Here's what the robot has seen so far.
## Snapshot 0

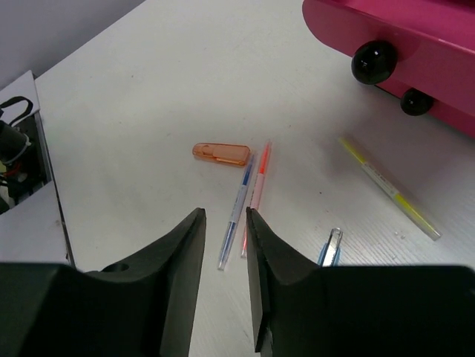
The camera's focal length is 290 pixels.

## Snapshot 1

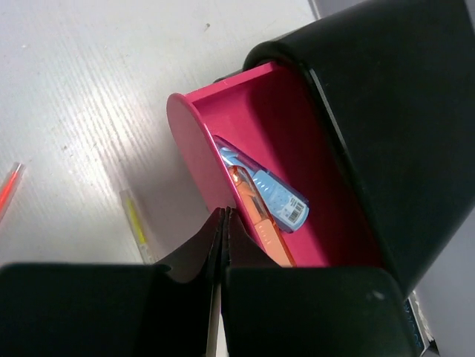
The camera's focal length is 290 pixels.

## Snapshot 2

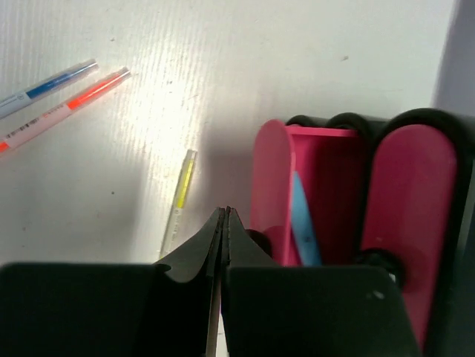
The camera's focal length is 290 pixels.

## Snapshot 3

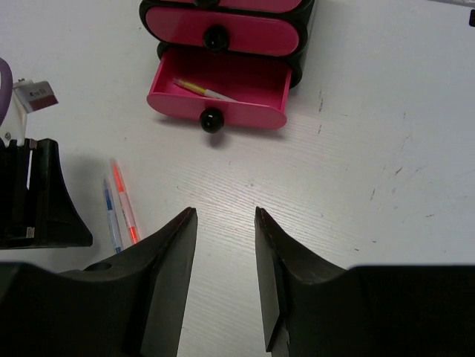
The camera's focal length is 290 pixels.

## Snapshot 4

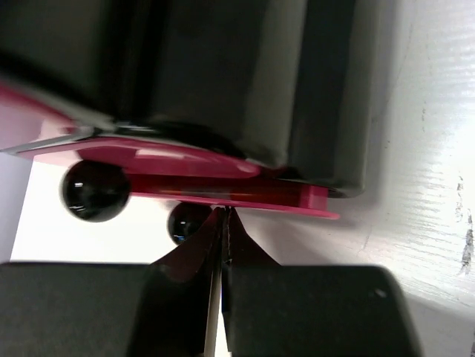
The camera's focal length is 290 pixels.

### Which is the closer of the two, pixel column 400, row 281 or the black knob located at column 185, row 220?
From the camera's viewpoint, the closer of pixel column 400, row 281 and the black knob located at column 185, row 220 is pixel column 400, row 281.

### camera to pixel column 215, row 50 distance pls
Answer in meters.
The scene depth at pixel column 215, row 50 is 0.065 m.

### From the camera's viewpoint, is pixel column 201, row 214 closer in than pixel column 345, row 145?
no

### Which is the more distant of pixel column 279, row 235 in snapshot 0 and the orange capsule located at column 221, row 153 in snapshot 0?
Seen from the camera, of pixel column 279, row 235 in snapshot 0 and the orange capsule located at column 221, row 153 in snapshot 0 the further one is the orange capsule located at column 221, row 153 in snapshot 0.

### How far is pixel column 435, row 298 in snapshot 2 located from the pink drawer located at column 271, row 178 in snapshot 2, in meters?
The pink drawer located at column 271, row 178 in snapshot 2 lies at a distance from pixel column 435, row 298 in snapshot 2 of about 0.115 m.

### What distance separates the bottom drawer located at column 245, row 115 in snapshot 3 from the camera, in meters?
The bottom drawer located at column 245, row 115 in snapshot 3 lies at roughly 0.353 m from the camera.

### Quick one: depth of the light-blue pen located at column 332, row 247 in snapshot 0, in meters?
The camera sees the light-blue pen located at column 332, row 247 in snapshot 0 at a depth of 0.291 m.

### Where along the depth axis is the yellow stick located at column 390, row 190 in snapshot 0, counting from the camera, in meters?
From the lens, the yellow stick located at column 390, row 190 in snapshot 0 is about 0.298 m away.

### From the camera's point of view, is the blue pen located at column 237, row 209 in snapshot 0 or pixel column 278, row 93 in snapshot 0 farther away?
Measured from the camera, the farther of pixel column 278, row 93 in snapshot 0 and the blue pen located at column 237, row 209 in snapshot 0 is pixel column 278, row 93 in snapshot 0.

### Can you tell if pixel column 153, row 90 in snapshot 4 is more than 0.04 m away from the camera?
yes

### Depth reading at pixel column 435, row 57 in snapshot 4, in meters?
Looking through the camera, pixel column 435, row 57 in snapshot 4 is about 0.132 m away.

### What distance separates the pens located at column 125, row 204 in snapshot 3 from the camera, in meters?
The pens located at column 125, row 204 in snapshot 3 lies at roughly 0.362 m from the camera.

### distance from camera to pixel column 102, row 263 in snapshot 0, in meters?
Pixel column 102, row 263 in snapshot 0 sits 0.376 m from the camera.

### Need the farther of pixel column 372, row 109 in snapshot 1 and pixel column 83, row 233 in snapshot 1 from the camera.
Measured from the camera, the farther of pixel column 372, row 109 in snapshot 1 and pixel column 83, row 233 in snapshot 1 is pixel column 83, row 233 in snapshot 1.

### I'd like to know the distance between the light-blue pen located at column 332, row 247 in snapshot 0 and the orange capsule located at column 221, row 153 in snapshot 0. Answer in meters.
The distance separating the light-blue pen located at column 332, row 247 in snapshot 0 and the orange capsule located at column 221, row 153 in snapshot 0 is roughly 0.180 m.

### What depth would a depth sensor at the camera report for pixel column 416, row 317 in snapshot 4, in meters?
The distance from the camera to pixel column 416, row 317 in snapshot 4 comes out to 0.121 m.

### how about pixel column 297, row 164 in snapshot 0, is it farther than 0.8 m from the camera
no

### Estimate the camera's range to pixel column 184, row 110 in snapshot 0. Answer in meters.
The distance between the lens and pixel column 184, row 110 in snapshot 0 is 0.467 m.

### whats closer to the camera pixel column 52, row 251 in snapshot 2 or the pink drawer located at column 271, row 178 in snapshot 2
Between pixel column 52, row 251 in snapshot 2 and the pink drawer located at column 271, row 178 in snapshot 2, the one closer to the camera is the pink drawer located at column 271, row 178 in snapshot 2.

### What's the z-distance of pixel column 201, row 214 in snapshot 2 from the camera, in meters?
The photo places pixel column 201, row 214 in snapshot 2 at a depth of 0.282 m.

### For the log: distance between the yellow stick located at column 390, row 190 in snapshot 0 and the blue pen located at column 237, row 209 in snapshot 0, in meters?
Taking depth into account, the yellow stick located at column 390, row 190 in snapshot 0 and the blue pen located at column 237, row 209 in snapshot 0 are 0.166 m apart.

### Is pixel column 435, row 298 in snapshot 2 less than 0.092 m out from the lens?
no

